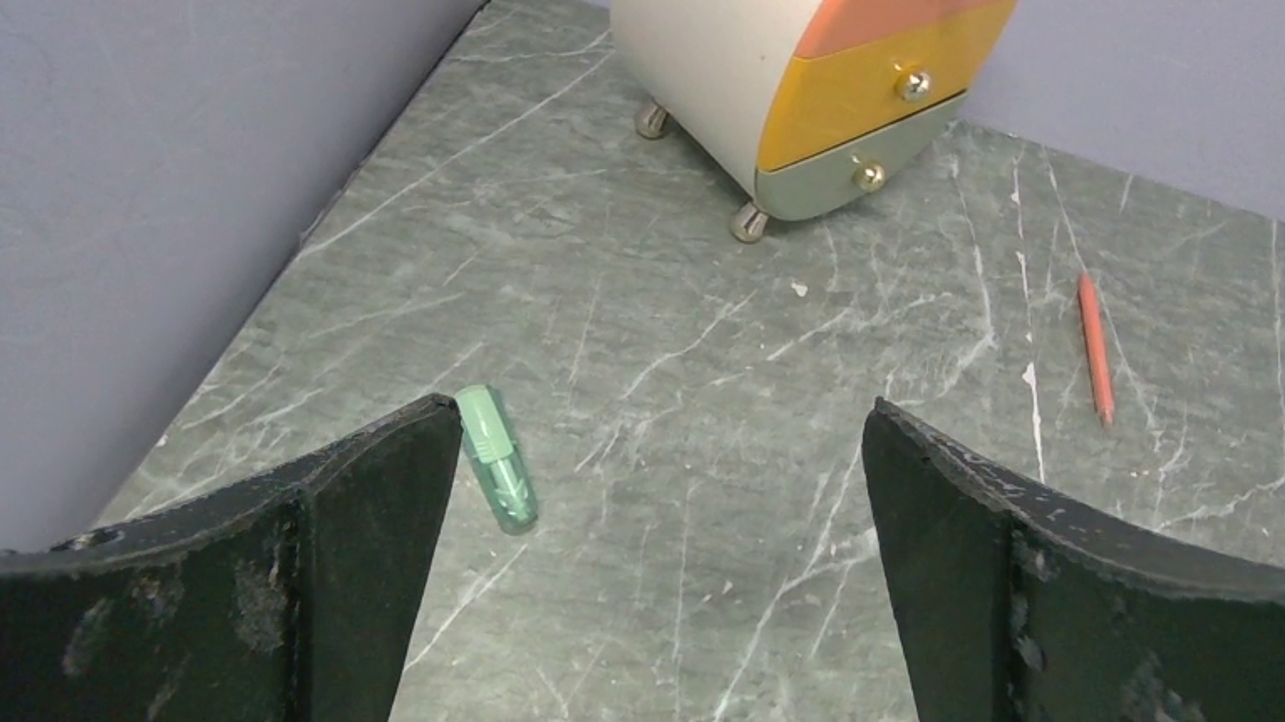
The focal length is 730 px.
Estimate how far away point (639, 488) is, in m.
0.415
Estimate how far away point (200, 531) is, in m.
0.078
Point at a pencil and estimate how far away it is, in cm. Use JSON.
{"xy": [1088, 285], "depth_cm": 57.9}
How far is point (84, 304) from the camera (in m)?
0.334
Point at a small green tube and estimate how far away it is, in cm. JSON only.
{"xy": [490, 446], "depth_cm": 39.8}
